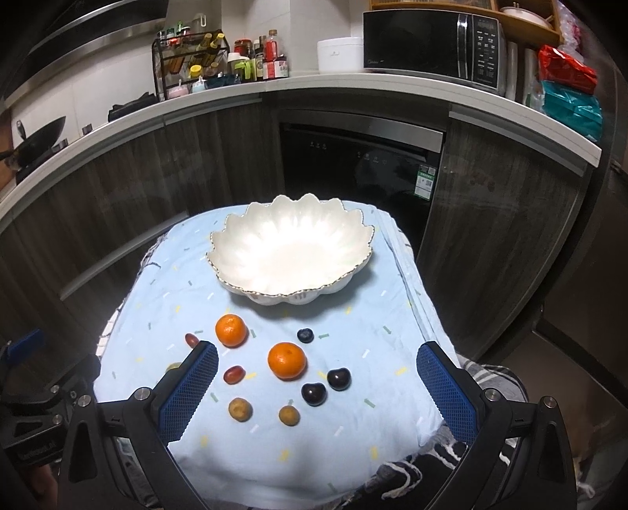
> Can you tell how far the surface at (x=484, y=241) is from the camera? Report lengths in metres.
Around 0.459 m
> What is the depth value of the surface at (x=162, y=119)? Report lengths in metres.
Around 0.499 m
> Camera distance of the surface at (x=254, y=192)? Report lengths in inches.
Around 35.5 in
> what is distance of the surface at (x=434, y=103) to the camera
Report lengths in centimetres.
Around 37.6 cm
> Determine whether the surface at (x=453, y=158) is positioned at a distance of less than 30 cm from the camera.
No
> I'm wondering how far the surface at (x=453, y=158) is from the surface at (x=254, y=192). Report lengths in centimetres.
Around 72.6 cm
